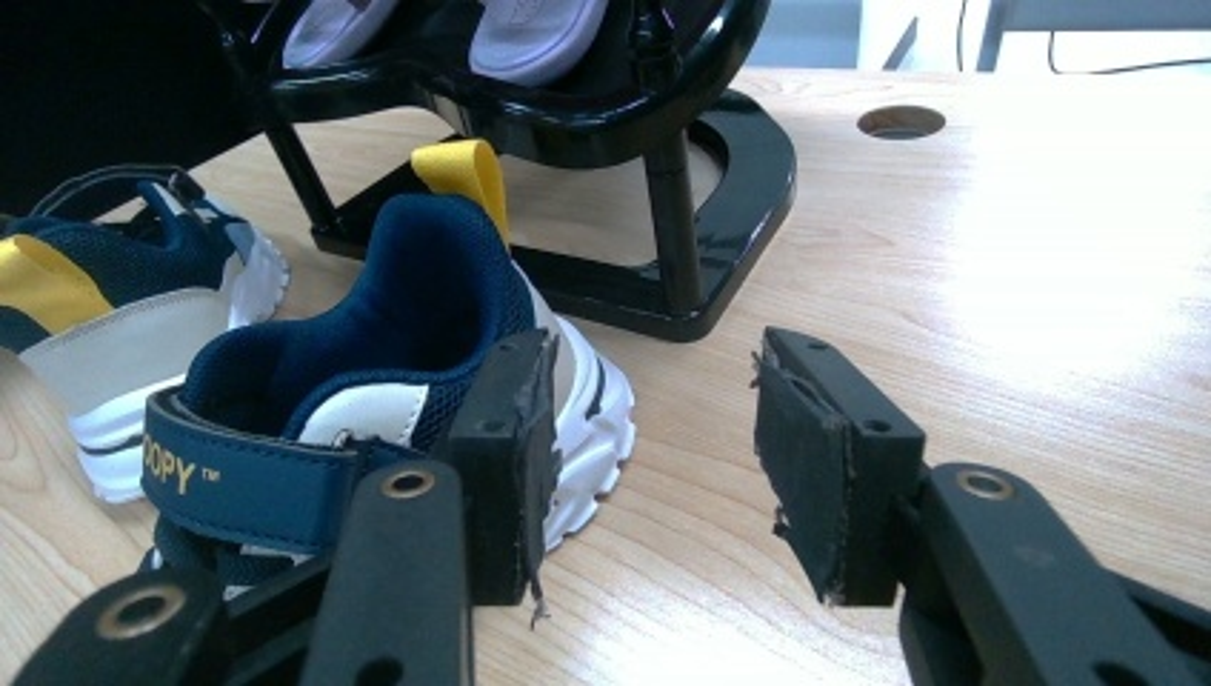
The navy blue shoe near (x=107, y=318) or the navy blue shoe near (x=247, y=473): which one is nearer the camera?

The navy blue shoe near (x=247, y=473)

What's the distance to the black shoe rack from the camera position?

8.0 in

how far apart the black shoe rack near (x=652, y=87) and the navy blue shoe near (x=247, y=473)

6.3 in

